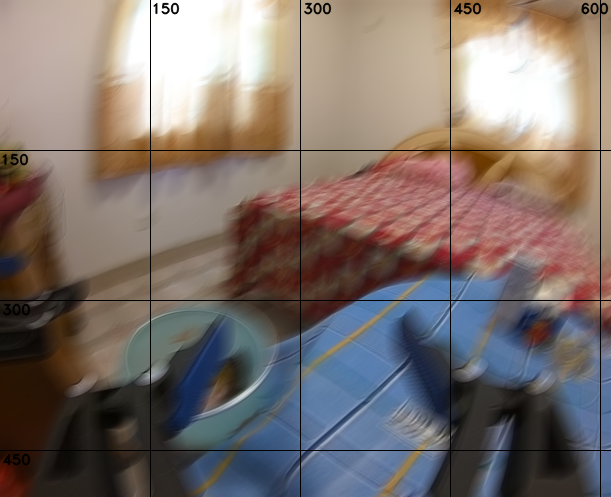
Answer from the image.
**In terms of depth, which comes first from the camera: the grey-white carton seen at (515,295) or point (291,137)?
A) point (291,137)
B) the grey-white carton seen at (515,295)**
B

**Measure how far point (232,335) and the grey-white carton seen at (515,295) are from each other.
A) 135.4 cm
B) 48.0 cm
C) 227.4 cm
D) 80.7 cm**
B

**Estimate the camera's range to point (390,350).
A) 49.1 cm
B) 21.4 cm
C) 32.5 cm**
C

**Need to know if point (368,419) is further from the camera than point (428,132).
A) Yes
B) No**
B

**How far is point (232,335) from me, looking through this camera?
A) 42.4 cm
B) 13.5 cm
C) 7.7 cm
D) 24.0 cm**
A

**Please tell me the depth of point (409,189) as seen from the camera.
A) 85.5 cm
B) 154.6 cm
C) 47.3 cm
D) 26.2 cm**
B

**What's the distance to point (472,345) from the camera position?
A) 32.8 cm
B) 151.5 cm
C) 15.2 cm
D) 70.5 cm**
A

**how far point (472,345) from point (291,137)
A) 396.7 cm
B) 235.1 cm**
B

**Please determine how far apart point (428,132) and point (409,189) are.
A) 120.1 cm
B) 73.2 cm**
A

